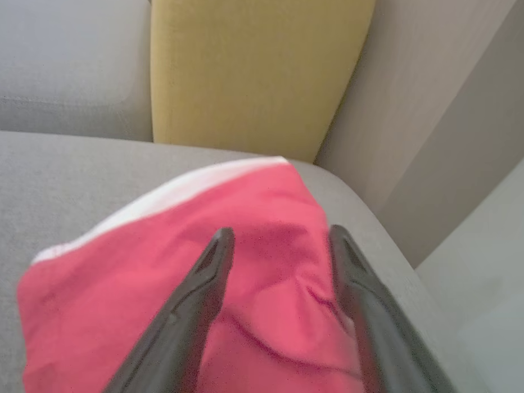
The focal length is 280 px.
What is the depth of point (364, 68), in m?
0.450
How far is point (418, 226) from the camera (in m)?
0.504
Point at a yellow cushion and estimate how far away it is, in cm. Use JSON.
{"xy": [254, 67], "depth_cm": 39.0}
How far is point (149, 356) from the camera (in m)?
0.061
